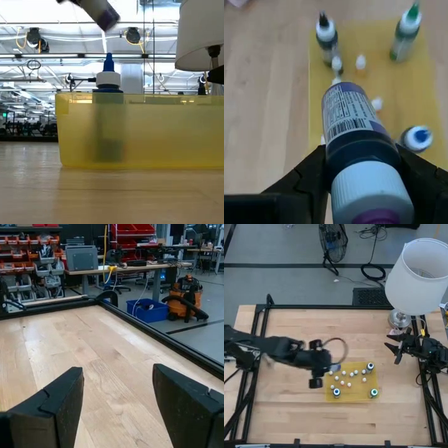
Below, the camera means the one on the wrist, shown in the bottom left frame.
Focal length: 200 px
dist pixel (101, 260) to the shop vacuum at (187, 295): 4.0 ft
distance from camera to the shop vacuum at (187, 295): 9.0 ft
more remote of pixel (101, 260) and pixel (90, 269): pixel (101, 260)
pixel (163, 290) camera distance: 12.8 ft
depth reading for pixel (0, 235): 6.2 ft
